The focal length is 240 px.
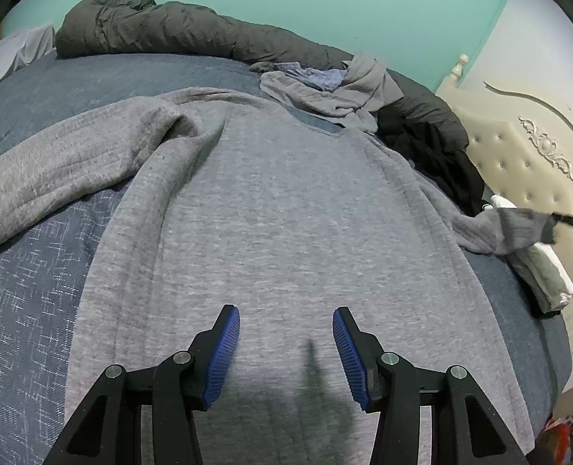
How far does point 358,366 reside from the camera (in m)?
0.074

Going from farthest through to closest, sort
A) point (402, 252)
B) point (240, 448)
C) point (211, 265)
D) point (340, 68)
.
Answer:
1. point (340, 68)
2. point (402, 252)
3. point (211, 265)
4. point (240, 448)

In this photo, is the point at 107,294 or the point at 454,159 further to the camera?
the point at 454,159

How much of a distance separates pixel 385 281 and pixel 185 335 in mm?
186

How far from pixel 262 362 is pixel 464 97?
1.509 m

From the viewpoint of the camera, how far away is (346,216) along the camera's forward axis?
0.265 meters

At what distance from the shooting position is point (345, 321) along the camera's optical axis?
10.2cm

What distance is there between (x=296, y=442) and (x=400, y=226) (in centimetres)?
28.1

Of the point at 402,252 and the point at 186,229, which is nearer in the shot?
the point at 186,229

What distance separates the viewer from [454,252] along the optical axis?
0.303 m

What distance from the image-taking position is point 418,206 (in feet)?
1.163

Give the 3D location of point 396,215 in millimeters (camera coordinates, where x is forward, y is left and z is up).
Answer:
(317, -155, 26)

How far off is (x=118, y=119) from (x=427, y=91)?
1.182 m

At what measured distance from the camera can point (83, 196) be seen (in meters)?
0.156

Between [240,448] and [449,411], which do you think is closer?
[449,411]

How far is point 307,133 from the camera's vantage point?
38.0 cm

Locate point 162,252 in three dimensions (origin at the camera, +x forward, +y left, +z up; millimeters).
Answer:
(156, 88, -13)

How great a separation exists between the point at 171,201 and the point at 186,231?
3.5 centimetres

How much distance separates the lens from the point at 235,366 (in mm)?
127

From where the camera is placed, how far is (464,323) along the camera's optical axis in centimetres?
22.8

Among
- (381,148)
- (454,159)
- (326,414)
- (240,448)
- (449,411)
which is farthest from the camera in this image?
(454,159)

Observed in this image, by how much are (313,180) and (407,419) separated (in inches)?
10.56

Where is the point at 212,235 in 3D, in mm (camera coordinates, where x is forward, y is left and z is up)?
(182, 58, -2)
